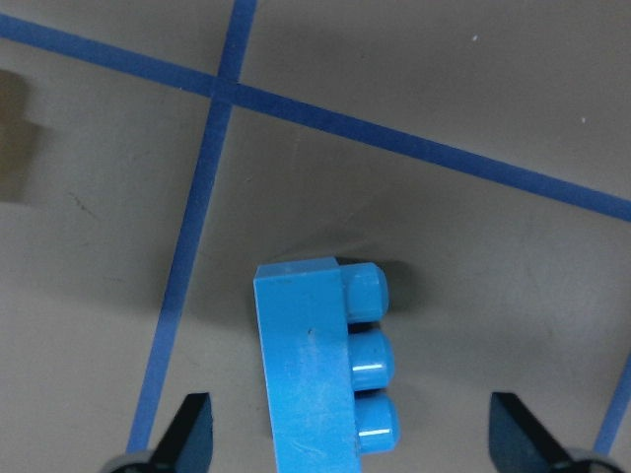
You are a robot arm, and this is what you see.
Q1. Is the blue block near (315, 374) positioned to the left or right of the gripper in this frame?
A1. Left

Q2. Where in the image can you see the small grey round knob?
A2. Not visible

